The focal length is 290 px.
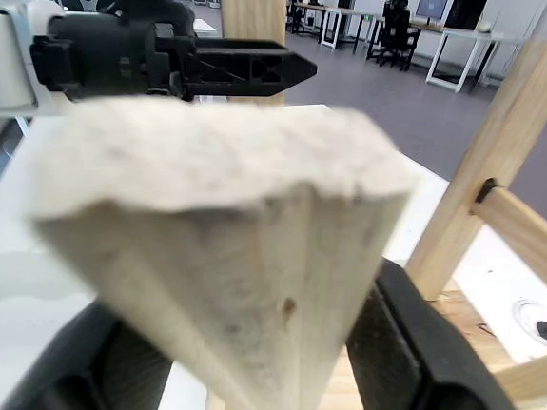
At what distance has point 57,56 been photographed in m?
0.163

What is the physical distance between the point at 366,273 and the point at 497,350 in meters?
0.273

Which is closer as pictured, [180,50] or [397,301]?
[397,301]

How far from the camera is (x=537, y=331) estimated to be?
27.9 cm

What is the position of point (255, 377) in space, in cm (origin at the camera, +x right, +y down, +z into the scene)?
(-0.5, 4.5, 7.2)

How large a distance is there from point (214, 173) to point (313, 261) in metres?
0.023

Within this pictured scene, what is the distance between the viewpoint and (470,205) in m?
0.199

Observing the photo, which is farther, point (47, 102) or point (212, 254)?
point (47, 102)

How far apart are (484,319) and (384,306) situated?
0.301 m

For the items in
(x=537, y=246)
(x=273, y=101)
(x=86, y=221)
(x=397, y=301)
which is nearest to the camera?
(x=86, y=221)

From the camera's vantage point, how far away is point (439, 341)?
0.193 ft

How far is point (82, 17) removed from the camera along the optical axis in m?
0.169

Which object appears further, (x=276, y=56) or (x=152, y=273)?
(x=276, y=56)

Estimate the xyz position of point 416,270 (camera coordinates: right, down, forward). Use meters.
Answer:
(0.117, 0.054, 0.236)

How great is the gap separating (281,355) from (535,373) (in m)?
0.168

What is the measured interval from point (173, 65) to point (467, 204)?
0.683ft

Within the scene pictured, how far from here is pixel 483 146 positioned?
0.600 feet

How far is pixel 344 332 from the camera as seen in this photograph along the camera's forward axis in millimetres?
68

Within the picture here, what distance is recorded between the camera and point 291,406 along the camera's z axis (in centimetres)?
10.0

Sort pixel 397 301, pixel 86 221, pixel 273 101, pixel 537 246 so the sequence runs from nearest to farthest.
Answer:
pixel 86 221
pixel 397 301
pixel 537 246
pixel 273 101

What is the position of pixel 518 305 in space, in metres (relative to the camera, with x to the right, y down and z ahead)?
(0.260, 0.107, 0.304)

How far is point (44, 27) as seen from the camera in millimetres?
165

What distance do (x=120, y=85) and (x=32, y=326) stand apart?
0.696 feet
